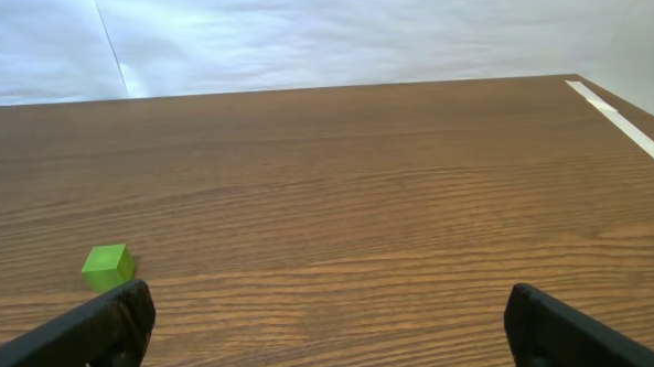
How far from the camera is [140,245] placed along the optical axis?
331 millimetres

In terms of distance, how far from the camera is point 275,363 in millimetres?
242

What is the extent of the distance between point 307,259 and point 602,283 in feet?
0.808

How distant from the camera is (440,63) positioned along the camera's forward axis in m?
0.619

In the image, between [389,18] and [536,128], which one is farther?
[389,18]

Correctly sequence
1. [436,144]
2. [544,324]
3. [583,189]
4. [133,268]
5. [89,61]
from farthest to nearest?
1. [89,61]
2. [436,144]
3. [583,189]
4. [133,268]
5. [544,324]

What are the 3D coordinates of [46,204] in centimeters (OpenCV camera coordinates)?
(-29.7, 2.2, 37.9)

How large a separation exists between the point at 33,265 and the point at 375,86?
1.682 feet

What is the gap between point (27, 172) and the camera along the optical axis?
423 millimetres

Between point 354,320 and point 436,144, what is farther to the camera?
point 436,144

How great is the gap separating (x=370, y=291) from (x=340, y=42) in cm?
42.3

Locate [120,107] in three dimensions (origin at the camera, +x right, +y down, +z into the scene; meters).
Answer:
(-0.319, -0.118, 0.559)

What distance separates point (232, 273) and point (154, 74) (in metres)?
0.412

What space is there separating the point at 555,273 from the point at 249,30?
1.638 feet

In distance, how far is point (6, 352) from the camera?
0.208 ft

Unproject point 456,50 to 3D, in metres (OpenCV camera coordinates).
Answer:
(0.217, -0.224, 0.609)

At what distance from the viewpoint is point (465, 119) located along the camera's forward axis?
1.712ft

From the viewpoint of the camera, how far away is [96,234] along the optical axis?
34.5 centimetres

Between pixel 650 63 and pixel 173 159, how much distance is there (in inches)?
33.44

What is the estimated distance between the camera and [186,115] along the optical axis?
53.8 cm

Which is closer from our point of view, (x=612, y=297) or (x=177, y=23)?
(x=612, y=297)

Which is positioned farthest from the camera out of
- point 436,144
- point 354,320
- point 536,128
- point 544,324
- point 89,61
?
point 89,61

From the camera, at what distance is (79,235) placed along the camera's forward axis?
344mm
